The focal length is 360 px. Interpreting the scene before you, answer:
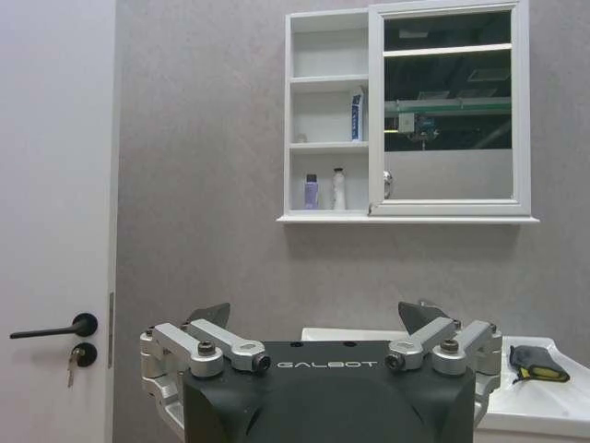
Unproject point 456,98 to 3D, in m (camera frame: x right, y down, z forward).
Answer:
(0.488, -0.399, 1.110)

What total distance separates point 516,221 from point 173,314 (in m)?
1.166

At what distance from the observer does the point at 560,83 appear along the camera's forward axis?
112.3 cm

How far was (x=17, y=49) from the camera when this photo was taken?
0.777m

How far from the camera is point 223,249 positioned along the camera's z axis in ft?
4.224

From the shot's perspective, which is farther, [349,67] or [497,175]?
[349,67]

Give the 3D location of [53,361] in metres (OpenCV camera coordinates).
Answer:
(-0.534, 0.290, 0.777)

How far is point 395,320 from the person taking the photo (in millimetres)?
1199

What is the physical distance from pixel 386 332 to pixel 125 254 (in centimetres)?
97.9

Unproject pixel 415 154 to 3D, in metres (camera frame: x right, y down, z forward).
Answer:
(0.366, -0.228, 1.132)

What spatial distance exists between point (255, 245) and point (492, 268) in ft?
2.564

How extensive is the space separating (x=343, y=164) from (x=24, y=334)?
0.971 meters

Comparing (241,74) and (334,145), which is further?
(241,74)

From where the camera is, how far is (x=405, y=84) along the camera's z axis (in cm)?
113.3

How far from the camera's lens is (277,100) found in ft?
4.137

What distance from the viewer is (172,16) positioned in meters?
1.321

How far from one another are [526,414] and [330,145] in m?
0.843

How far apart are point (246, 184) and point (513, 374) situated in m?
1.005

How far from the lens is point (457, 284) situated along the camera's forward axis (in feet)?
3.833

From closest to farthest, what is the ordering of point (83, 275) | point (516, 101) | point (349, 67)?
point (83, 275)
point (516, 101)
point (349, 67)

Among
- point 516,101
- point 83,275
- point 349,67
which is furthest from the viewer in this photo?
point 349,67

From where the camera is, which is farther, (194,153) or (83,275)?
(194,153)

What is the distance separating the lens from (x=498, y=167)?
3.573ft
